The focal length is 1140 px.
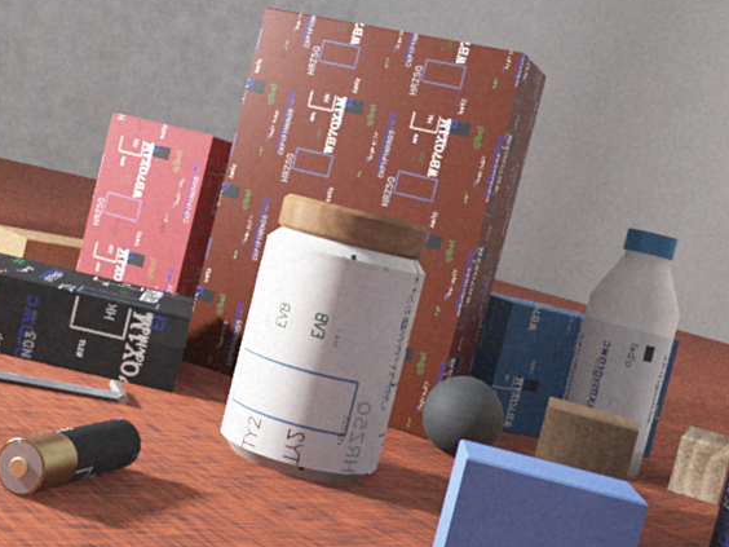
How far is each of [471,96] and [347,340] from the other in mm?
219

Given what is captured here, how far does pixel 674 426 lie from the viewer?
99.9 cm

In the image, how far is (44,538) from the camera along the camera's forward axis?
0.327 metres

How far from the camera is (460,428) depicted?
58.9 cm

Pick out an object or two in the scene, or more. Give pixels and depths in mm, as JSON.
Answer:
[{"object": "bottle", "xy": [628, 336], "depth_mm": 677}, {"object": "box", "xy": [17, 307], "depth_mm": 570}, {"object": "jar", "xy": [325, 342], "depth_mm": 468}]

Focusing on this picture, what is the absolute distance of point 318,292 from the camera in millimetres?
467

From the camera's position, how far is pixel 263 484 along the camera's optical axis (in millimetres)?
451

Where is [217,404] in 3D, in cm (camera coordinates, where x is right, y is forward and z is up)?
(-7.6, 58.6, -6.8)

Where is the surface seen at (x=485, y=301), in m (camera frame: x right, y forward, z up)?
(0.072, 0.684, -0.017)

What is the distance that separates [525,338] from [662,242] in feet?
0.343

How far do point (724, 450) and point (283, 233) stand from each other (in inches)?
12.61

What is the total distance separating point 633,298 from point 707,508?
0.125 m

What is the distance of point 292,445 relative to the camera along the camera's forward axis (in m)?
0.470

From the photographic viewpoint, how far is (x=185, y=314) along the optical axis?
1.928ft

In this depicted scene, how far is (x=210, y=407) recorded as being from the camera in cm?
57.2
